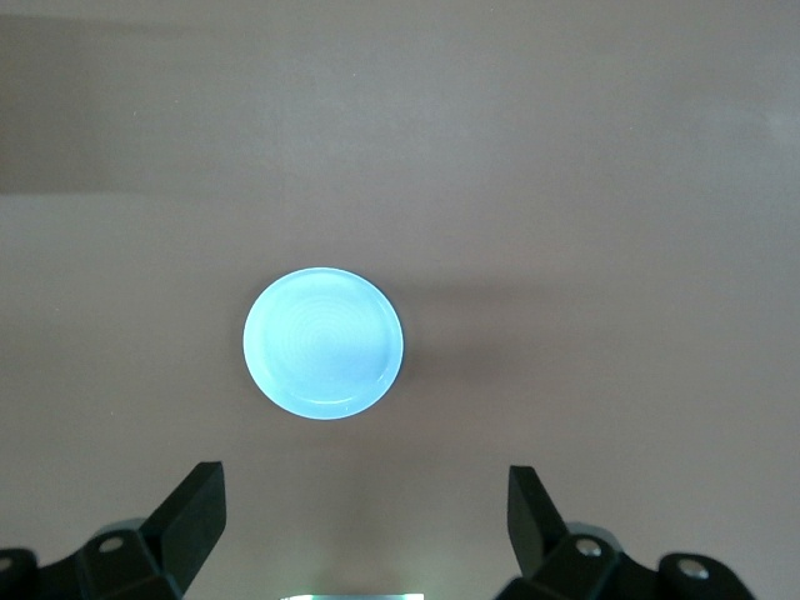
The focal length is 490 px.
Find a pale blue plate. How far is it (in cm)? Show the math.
Location: (323, 334)
Edge pixels: (244, 343), (403, 343)
Span in the image = 403 − 244 = 159 px
Physical span ≈ 18.7 cm
Depth = focal length × physical span ÷ span in the image = 490 × 18.7 ÷ 159 = 57.6 cm
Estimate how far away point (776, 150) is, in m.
0.548
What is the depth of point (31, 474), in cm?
60.6
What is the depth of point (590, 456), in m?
0.620
